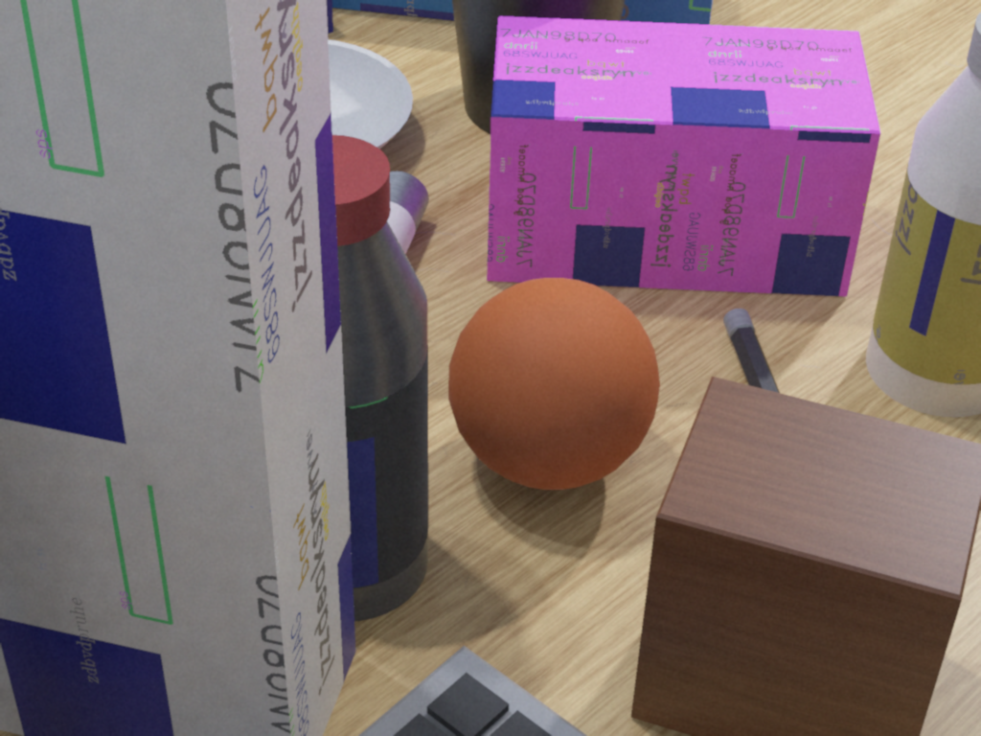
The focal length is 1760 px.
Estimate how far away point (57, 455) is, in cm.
40.8
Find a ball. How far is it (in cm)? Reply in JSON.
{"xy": [554, 383], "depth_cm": 52.2}
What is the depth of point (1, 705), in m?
0.485
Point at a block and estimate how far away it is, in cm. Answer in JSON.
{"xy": [804, 570], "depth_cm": 43.9}
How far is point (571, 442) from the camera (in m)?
0.528
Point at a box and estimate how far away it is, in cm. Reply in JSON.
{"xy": [679, 155], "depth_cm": 60.4}
